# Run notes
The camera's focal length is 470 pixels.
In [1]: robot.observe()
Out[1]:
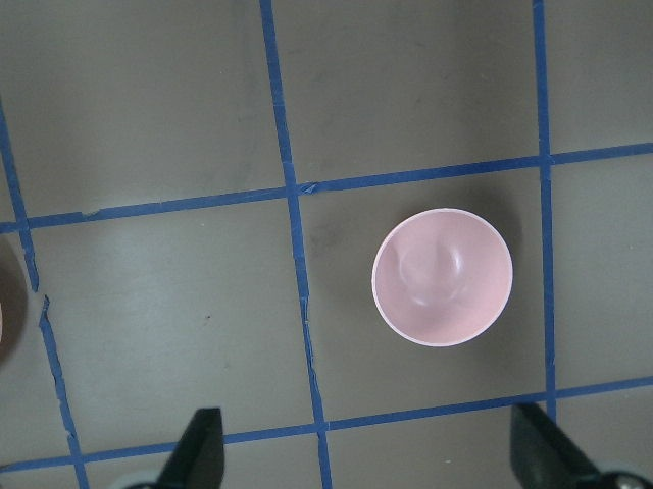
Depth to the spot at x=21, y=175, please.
Roughly 0.416 meters from the viewpoint.
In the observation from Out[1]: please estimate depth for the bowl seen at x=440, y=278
I'd say 0.449 meters.
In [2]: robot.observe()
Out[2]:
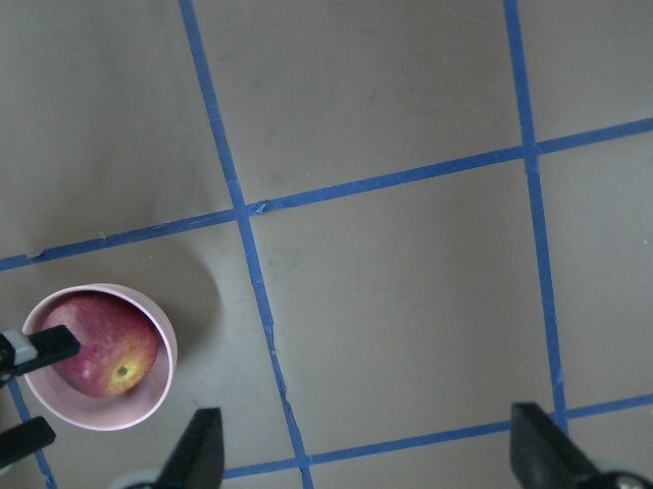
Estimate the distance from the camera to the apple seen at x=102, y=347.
0.342 meters.
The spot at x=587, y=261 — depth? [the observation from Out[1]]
Looks like 0.457 meters.
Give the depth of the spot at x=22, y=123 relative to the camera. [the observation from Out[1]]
Roughly 0.409 meters.
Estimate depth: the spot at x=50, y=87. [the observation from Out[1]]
Maybe 0.404 meters.
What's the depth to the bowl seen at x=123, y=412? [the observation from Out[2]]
It's roughly 0.380 meters from the lens.
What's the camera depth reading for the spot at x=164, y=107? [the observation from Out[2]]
About 0.373 meters.
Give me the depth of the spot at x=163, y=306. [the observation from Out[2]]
That's 0.409 meters.
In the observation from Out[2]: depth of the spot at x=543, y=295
Depth: 0.396 meters.
